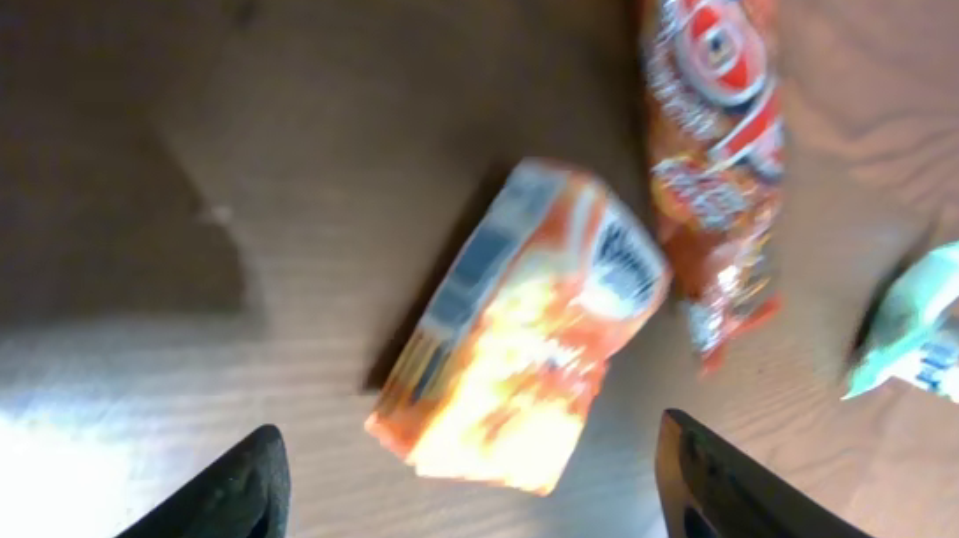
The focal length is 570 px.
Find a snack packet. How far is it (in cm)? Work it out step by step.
Pixel: (548, 296)
Opposite edges: (443, 476), (609, 192)
Apparent size = sqrt((609 - 443)**2 + (476 - 192)**2) = 329 px
True size ~ 7.5 cm
Distance = focal length * true size / apparent size = 570 * 7.5 / 329 = 13.0 cm
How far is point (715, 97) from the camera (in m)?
0.153
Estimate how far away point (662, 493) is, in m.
0.094
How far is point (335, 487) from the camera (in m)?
0.145
